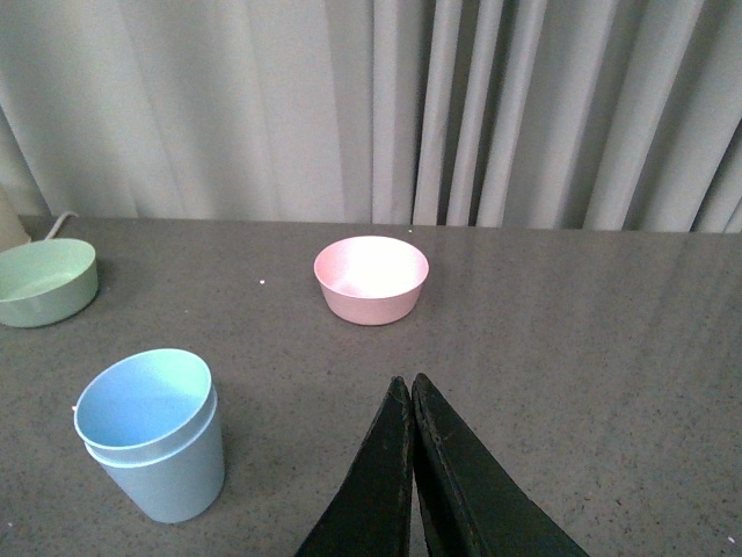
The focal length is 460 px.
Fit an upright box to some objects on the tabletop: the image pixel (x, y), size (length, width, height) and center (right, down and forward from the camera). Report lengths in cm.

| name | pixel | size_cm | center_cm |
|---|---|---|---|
| light blue cup | [151, 420] | [7.5, 7.5, 9.4] | [-13.6, 11.0, 30.0] |

